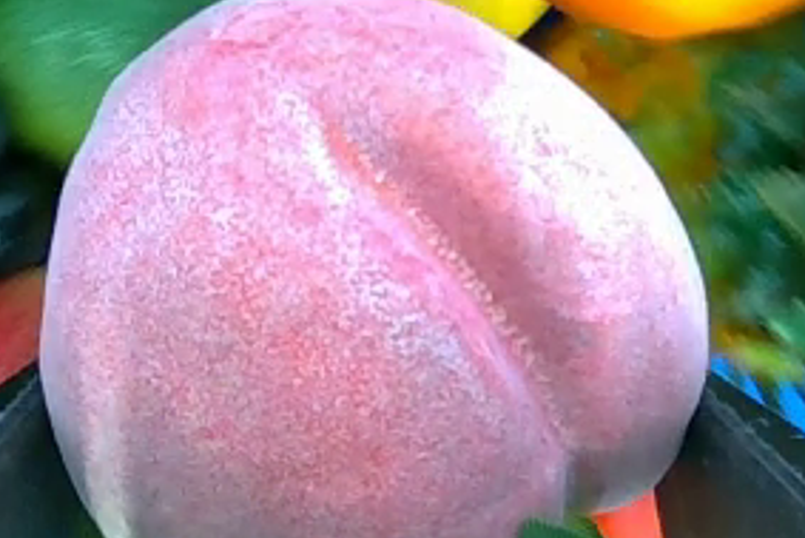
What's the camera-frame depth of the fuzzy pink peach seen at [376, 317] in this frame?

The fuzzy pink peach seen at [376, 317] sits 0.108 meters from the camera.

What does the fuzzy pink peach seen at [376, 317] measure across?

The fuzzy pink peach seen at [376, 317] is roughly 0.069 meters across.

